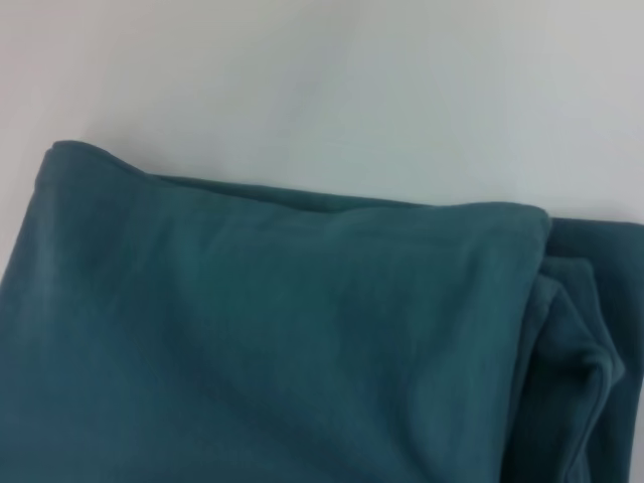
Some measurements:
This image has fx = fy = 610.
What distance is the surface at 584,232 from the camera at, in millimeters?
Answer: 225 mm
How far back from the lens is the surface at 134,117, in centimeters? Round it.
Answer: 34 cm
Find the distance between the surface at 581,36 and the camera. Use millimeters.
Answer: 264 mm
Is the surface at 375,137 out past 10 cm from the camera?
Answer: yes
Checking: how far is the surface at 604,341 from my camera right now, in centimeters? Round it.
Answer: 20 cm
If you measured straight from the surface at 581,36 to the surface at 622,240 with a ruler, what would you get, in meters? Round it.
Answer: 0.10 m
